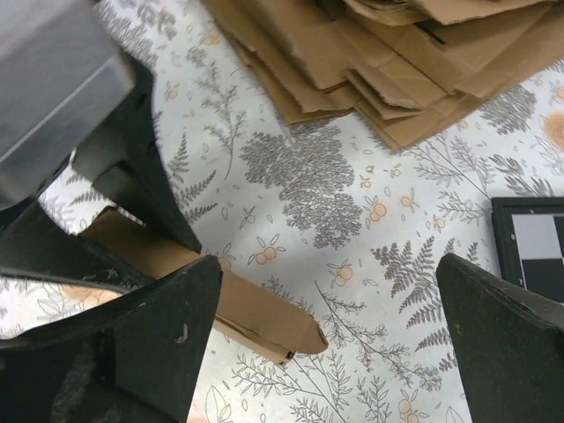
From the wrist camera view, how far is the box at 244,304 from the fingertips? Answer in a sentence.
The distance separating the box at 244,304 from the fingertips is 7.2 centimeters.
